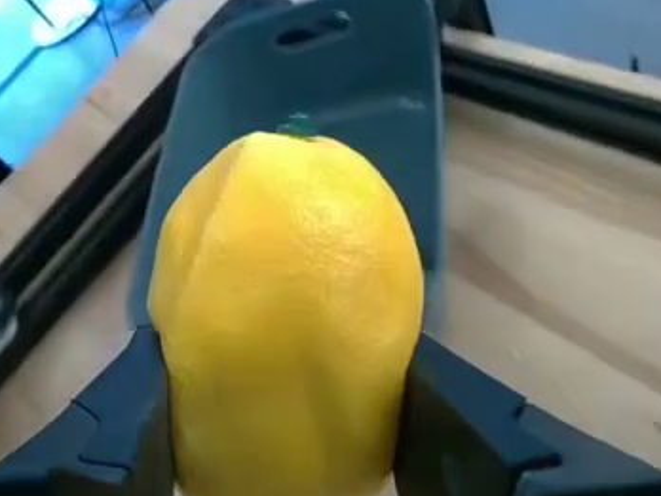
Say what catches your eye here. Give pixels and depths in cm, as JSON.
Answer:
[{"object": "yellow toy lemon", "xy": [289, 327], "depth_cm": 8.6}]

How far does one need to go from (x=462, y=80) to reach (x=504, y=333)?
0.493 feet

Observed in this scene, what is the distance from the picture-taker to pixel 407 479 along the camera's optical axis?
0.296ft

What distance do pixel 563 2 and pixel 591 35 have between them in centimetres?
14.0

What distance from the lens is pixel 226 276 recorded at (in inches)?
3.43

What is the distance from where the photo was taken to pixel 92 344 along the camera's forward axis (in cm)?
38.6

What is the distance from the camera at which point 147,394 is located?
0.074 metres

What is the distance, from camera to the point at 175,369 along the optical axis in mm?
84

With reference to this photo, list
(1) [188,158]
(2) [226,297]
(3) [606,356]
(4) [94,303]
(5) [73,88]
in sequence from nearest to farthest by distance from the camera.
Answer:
1. (2) [226,297]
2. (3) [606,356]
3. (1) [188,158]
4. (4) [94,303]
5. (5) [73,88]

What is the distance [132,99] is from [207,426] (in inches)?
18.40

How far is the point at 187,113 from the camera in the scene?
1.145ft

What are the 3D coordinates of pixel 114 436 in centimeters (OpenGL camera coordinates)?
(-2.3, -2.0, -6.3)

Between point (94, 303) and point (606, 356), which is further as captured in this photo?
point (94, 303)

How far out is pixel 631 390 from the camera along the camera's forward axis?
268 millimetres

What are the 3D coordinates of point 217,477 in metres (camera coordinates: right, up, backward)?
(-0.016, -0.033, -0.087)

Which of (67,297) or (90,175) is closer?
(67,297)

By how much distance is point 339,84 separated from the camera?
38.1 cm
